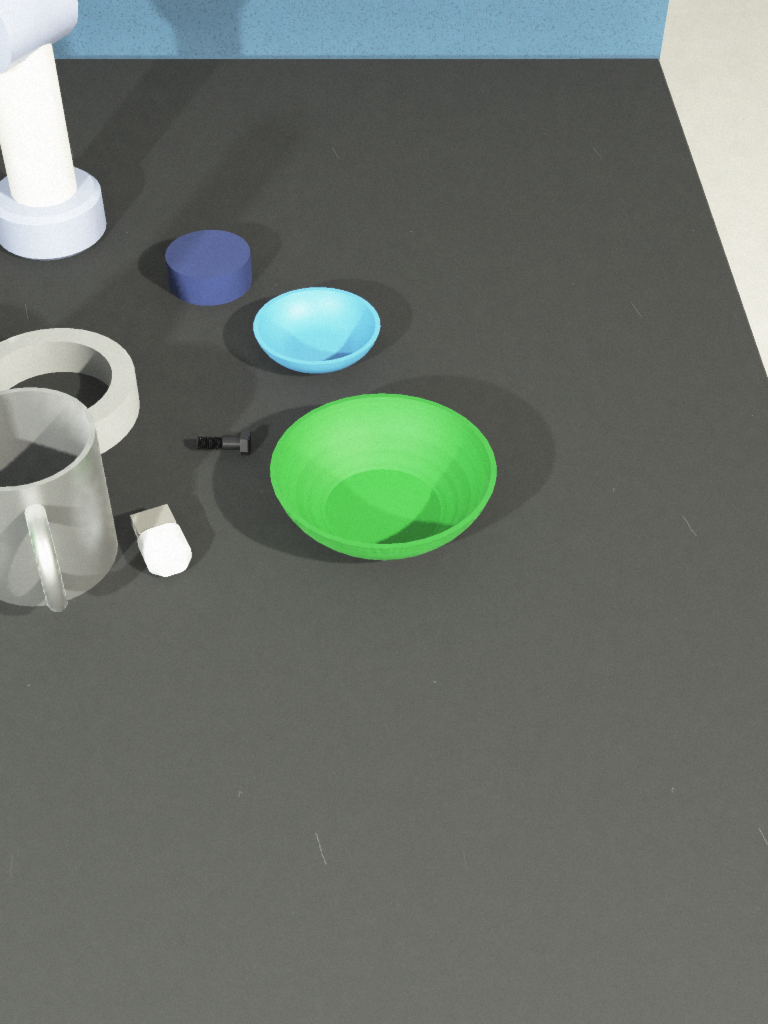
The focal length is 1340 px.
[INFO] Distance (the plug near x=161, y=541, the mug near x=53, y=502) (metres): 0.07
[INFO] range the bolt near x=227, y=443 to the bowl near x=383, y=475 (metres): 0.09
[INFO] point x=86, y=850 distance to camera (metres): 0.60
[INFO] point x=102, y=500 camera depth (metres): 0.70
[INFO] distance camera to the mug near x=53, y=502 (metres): 0.66
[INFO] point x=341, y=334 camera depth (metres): 0.87
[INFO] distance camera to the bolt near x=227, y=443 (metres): 0.78
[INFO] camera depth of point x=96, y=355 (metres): 0.82
